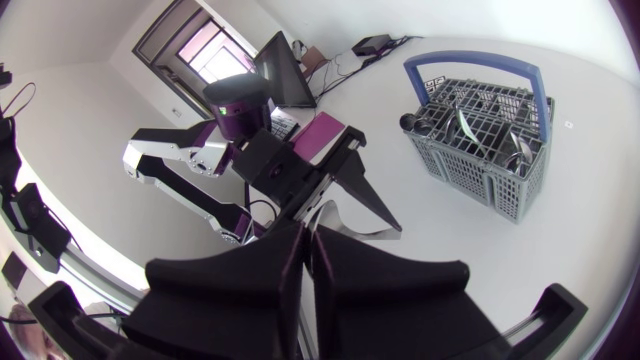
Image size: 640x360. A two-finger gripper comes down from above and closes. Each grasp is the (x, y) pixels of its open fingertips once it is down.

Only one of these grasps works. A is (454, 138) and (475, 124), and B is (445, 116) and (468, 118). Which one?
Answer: A

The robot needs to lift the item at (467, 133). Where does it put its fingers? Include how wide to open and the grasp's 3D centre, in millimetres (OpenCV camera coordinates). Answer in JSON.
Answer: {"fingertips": [[455, 133], [477, 126]], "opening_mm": 32, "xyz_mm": [191, -47, 230]}

